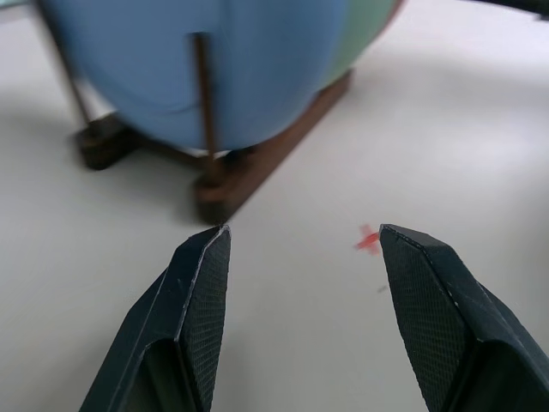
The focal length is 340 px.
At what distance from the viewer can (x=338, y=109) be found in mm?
283

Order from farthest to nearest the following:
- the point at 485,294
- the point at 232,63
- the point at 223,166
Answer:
1. the point at 223,166
2. the point at 232,63
3. the point at 485,294

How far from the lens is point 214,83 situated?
13.8cm

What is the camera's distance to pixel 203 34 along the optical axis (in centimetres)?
12.5

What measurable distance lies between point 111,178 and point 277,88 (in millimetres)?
125

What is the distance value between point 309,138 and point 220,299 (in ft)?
0.610

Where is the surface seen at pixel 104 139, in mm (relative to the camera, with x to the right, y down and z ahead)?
(-102, -41, 201)

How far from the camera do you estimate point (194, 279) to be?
0.226ft

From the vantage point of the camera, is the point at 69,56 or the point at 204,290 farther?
the point at 69,56

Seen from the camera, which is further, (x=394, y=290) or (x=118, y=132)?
(x=118, y=132)

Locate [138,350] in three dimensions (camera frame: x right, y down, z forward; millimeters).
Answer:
(-23, 24, 57)

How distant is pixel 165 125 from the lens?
17.4 centimetres

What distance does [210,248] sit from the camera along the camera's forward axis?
0.081 m

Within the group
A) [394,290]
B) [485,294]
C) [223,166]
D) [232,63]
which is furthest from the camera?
[223,166]

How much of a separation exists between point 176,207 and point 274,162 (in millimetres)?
67

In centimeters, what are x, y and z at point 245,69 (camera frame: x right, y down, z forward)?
(-1.1, -5.4, 13.2)

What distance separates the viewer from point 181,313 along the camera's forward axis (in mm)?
62

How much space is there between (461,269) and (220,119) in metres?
0.117

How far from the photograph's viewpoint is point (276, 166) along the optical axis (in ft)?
0.731

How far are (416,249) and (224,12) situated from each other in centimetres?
10.3

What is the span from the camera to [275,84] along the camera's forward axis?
0.139 m

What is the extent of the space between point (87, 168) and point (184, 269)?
178 mm

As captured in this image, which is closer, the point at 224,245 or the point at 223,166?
the point at 224,245
